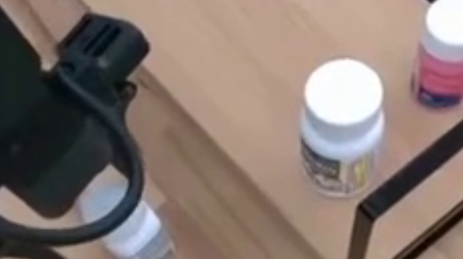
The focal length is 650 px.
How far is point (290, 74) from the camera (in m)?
0.485
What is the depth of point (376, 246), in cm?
42.3
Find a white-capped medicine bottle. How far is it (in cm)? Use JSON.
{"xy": [344, 118], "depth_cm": 35.9}
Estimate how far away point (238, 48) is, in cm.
50.1
